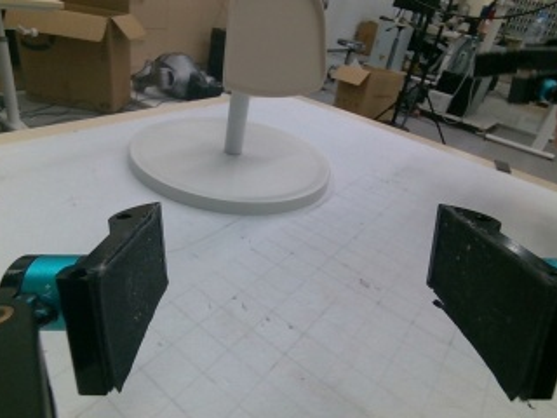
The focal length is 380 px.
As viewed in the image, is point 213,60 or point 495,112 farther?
point 495,112

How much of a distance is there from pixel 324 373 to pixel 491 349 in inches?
5.39

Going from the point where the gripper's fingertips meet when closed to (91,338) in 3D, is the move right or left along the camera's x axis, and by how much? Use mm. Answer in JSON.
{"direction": "left", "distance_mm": 38}

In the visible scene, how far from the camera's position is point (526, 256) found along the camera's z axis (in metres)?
0.076

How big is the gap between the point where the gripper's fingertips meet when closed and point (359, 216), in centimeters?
25.3

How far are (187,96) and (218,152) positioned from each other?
2405 millimetres

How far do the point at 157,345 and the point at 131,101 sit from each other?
255.8 cm

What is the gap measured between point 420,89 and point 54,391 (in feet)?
11.912

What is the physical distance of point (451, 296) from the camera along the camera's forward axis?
96 mm

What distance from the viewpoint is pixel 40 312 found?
0.222 feet

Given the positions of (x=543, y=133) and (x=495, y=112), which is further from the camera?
(x=495, y=112)

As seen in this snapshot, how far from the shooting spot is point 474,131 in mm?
3410

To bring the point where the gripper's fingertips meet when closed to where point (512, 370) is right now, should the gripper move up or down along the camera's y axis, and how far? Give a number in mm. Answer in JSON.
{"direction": "down", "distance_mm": 24}

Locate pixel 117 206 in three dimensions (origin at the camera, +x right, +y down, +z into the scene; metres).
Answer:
(-0.131, -0.002, 0.300)

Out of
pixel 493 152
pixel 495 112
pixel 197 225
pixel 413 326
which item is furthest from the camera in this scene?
pixel 495 112

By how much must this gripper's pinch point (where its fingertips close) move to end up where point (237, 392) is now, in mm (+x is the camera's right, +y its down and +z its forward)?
(-25, 83, 70)

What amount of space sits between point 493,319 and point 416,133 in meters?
3.259

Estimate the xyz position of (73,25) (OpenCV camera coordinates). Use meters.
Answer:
(-1.080, -0.970, 1.932)

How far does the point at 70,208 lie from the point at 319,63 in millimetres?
241

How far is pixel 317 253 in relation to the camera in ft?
0.965

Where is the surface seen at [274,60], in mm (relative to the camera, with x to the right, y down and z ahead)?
(-4, -130, 331)

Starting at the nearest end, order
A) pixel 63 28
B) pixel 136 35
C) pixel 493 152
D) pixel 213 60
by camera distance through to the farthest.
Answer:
pixel 63 28 → pixel 136 35 → pixel 493 152 → pixel 213 60

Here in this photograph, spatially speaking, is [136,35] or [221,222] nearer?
[221,222]

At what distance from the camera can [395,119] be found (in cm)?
310.8

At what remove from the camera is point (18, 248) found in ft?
0.785

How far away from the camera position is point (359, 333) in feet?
0.759

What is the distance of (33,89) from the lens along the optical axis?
220.6 cm
